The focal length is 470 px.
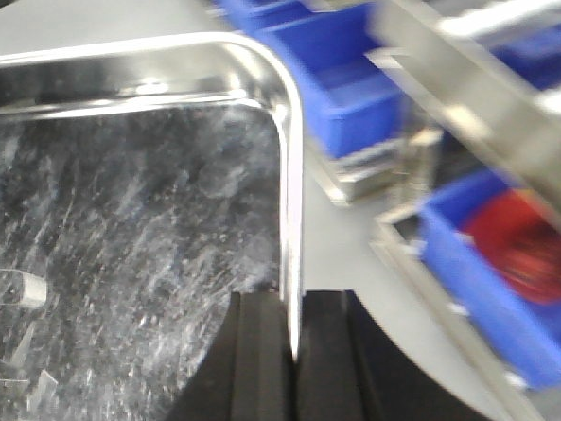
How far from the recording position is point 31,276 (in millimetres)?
177

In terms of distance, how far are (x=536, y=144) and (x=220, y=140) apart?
375mm

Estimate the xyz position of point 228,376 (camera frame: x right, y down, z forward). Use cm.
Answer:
(-1.0, 3.1, 8.8)

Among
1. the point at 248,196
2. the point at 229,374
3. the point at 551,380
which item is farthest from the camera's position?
the point at 551,380

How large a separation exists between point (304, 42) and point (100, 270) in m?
1.215

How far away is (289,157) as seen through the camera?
0.178 m

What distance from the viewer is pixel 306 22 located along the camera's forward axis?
1235mm

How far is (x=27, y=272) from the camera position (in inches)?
6.97

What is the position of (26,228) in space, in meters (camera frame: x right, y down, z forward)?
(-0.097, 0.007, 0.182)

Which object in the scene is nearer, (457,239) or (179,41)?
(179,41)

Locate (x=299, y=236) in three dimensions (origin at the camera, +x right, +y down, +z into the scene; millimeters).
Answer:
(6, 8, 145)

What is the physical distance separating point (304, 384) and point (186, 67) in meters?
0.155

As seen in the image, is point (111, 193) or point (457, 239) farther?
point (457, 239)

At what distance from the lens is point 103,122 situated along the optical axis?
18.7cm

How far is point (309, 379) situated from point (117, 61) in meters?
0.170

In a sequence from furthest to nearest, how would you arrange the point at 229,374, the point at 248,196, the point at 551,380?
the point at 551,380, the point at 248,196, the point at 229,374

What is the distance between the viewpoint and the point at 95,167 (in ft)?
0.602

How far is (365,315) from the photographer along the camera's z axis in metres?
0.105

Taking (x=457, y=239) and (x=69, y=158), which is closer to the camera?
(x=69, y=158)

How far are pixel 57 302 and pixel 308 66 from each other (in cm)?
122.5

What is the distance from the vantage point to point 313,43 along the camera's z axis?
4.252 feet

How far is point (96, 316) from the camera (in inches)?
6.64
